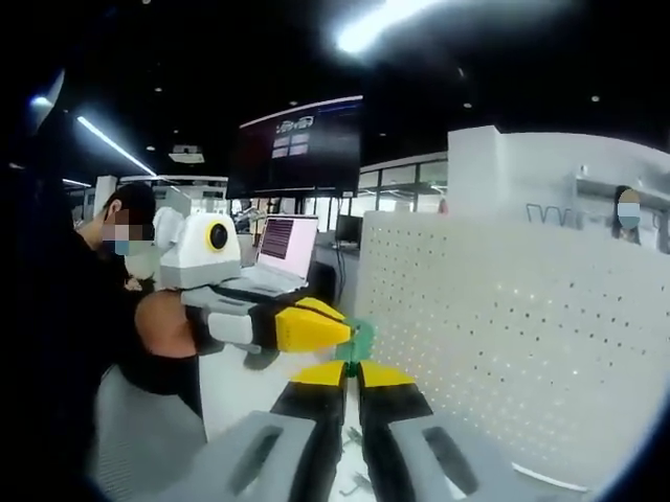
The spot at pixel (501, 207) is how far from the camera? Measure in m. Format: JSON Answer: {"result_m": 2.06}
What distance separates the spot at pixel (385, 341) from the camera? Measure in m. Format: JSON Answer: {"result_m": 0.43}
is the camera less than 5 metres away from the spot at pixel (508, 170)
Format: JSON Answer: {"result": true}
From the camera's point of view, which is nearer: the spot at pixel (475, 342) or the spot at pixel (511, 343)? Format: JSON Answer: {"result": "spot at pixel (511, 343)"}
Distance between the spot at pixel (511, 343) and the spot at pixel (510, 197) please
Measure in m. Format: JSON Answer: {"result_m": 2.69}
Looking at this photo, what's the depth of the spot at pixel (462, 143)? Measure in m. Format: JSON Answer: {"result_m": 2.34}
